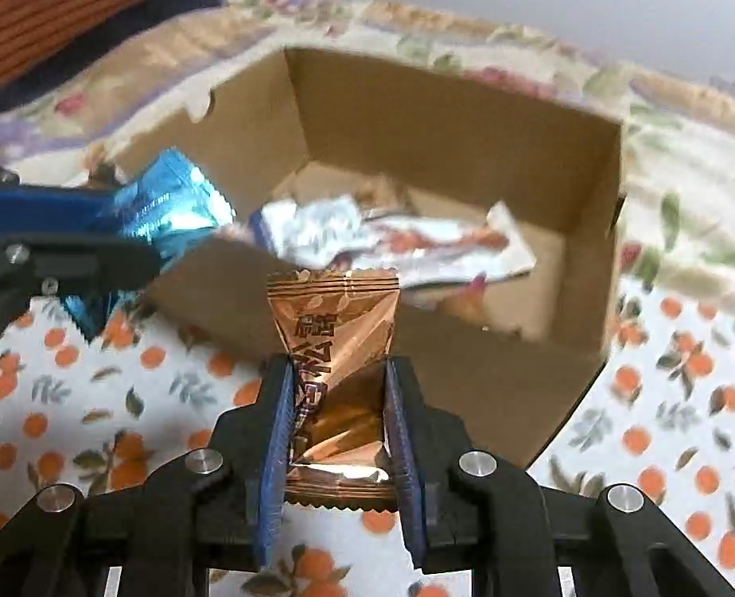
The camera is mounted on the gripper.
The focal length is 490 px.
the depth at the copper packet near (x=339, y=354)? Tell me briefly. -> Approximately 12.0 cm.
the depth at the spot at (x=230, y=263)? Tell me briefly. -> Approximately 24.8 cm.
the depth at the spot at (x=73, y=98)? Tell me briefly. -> Approximately 54.2 cm.
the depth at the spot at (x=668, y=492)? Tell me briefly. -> Approximately 26.2 cm.
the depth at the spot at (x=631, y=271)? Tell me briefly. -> Approximately 41.9 cm.
